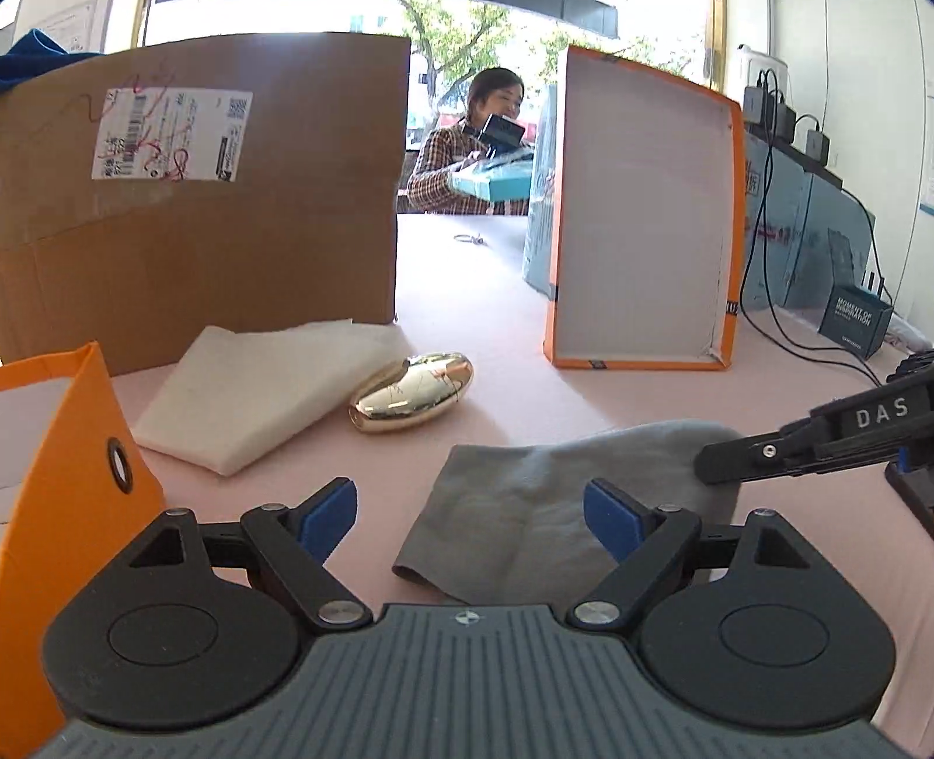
Question: How wide is the shiny gold oval case, for grasping purposes? Roughly is fine. Tell me briefly.
Answer: About 0.04 m.

Question: What's the depth of the shiny gold oval case in this frame? Roughly is fine. Tell me briefly.
Answer: Approximately 0.30 m.

Question: What's the distance from my viewpoint to the folded white cloth? Roughly is fine. Tell me briefly.
Answer: Depth: 0.28 m.

Question: If you measured from the camera, would the upright orange box lid or the big cardboard box be closer? Answer in a sentence.
Answer: The nearer one is the big cardboard box.

